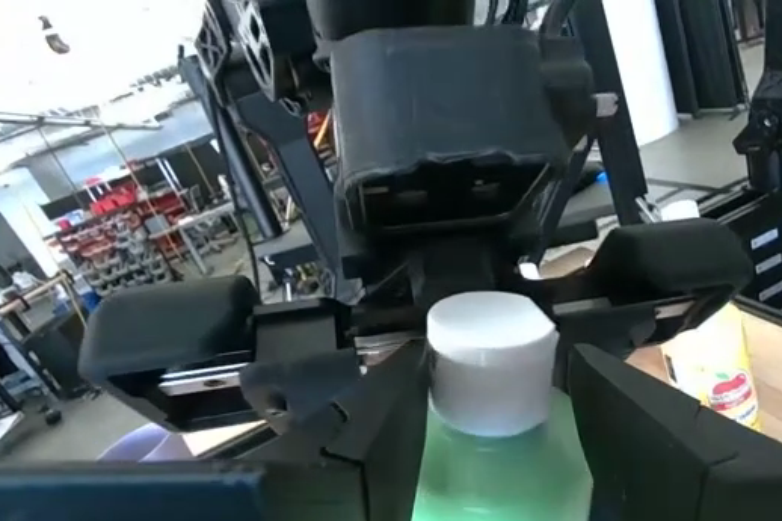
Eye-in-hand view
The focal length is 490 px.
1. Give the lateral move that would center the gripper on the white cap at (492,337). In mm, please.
3 mm to the left
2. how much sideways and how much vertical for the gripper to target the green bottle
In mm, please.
0 mm to the right and 16 mm down
